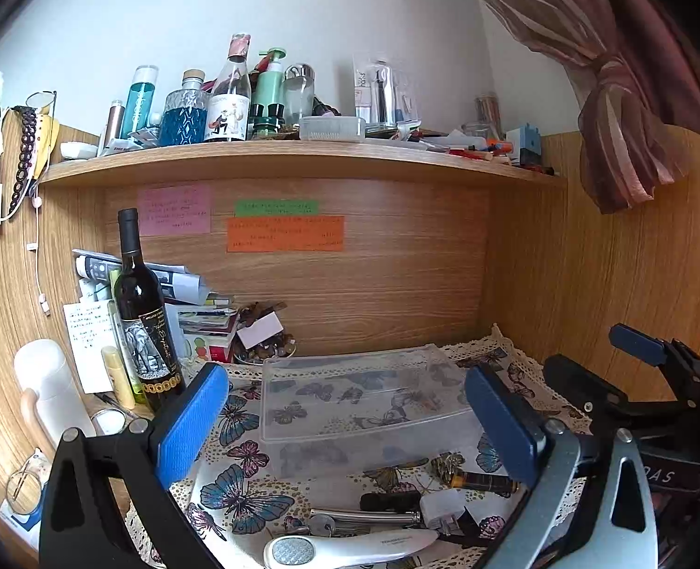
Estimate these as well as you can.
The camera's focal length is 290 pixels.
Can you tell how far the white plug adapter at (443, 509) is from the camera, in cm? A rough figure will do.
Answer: 19 cm.
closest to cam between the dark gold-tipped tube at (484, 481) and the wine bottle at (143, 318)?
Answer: The dark gold-tipped tube.
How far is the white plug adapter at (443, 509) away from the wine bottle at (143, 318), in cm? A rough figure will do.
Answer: 38 cm.
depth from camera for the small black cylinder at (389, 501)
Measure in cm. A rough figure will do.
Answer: 22 cm.
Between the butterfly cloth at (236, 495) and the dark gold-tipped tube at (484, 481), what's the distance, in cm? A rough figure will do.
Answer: 27 cm.
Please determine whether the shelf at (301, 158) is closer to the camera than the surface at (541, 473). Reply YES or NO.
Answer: NO.
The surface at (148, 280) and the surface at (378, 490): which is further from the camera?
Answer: The surface at (148, 280).
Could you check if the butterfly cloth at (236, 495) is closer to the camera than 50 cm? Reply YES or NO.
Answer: YES.
